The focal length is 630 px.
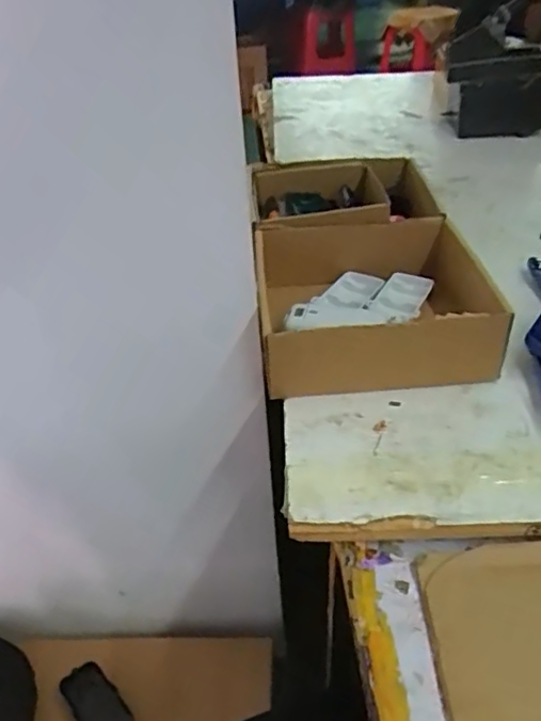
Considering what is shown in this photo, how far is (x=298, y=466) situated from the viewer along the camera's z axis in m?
0.482

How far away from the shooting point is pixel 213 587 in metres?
0.788

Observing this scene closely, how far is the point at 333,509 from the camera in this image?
442mm

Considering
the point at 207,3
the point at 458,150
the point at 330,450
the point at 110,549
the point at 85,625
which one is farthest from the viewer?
the point at 458,150

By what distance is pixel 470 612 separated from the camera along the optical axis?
0.394 m

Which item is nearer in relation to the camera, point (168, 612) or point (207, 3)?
point (207, 3)

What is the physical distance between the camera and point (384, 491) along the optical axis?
18.05 inches

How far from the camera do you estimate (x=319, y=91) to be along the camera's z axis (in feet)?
4.142

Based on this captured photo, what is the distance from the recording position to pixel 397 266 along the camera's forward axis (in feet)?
2.214

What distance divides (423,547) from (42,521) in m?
0.436

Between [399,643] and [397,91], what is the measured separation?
1082mm

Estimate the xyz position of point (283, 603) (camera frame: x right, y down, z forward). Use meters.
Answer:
(0.017, 0.333, 0.836)

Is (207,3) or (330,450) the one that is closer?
(207,3)

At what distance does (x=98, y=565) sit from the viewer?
0.740m

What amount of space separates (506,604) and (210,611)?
1.682 ft

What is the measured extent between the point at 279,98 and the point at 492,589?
102.0 cm

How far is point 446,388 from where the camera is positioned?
0.547 meters

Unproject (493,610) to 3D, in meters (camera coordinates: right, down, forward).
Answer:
(0.144, 0.162, 0.393)

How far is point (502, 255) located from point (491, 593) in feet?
1.556

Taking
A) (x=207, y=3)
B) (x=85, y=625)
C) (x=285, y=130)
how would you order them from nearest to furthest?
(x=207, y=3) → (x=85, y=625) → (x=285, y=130)

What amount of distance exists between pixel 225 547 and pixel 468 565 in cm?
37.9

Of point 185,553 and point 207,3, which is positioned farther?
point 185,553

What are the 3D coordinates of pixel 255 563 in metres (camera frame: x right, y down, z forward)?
(-0.019, 0.254, 0.764)
